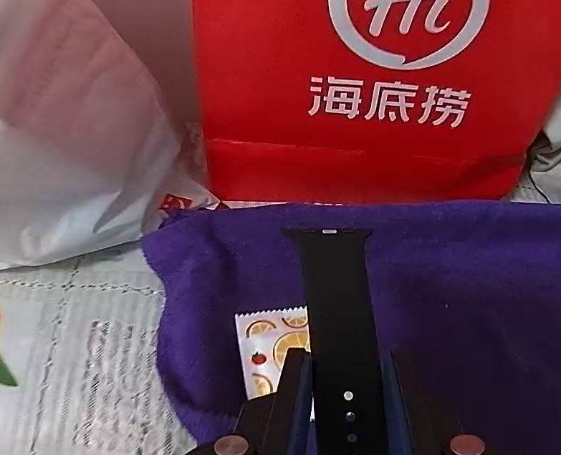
Prompt: distance camera the spot at pixel (54, 253)
[mm] Digits only.
Response: 240

Prompt: Checking: how far is the spot at pixel (370, 209) from my camera right now, in mm? Digits only.
Response: 260

Prompt: Depth estimate for the spot at pixel (176, 292), please. [mm] Digits only.
Response: 222

